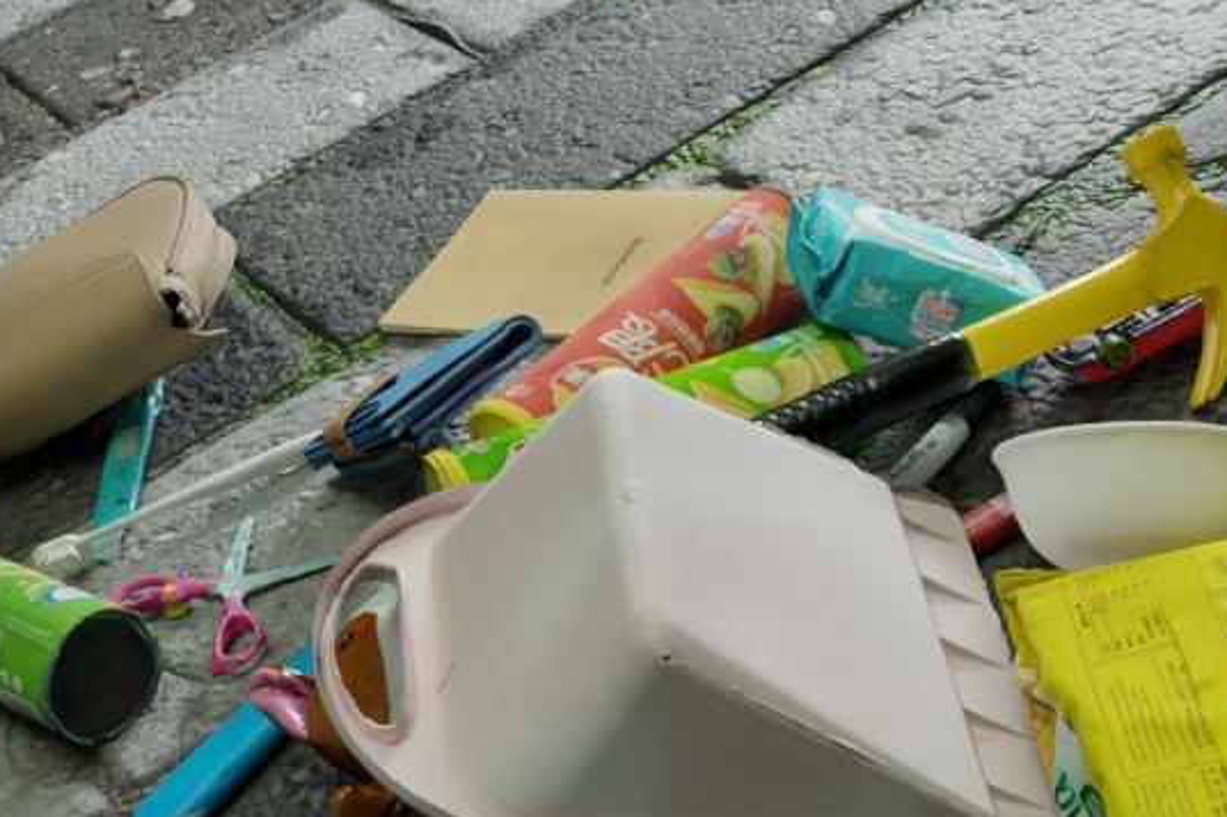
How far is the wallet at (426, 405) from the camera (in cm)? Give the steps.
Edge pixels: (310, 463), (540, 326)
Real size across the line of sight ≈ 14.3 cm
Size in pixels = √((540 - 310)² + (463 - 326)²) = 268 px
Focal length ≈ 2100 px
Depth = focal length × real size / size in pixels = 2100 × 14.3 / 268 = 112.1 cm
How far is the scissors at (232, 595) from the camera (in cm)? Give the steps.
Edge pixels: (317, 558), (220, 676)
Real size across the line of sight ≈ 8.0 cm
Size in pixels = √((317 - 220)² + (676 - 558)²) = 153 px
Depth = focal length × real size / size in pixels = 2100 × 8.0 / 153 = 109.8 cm
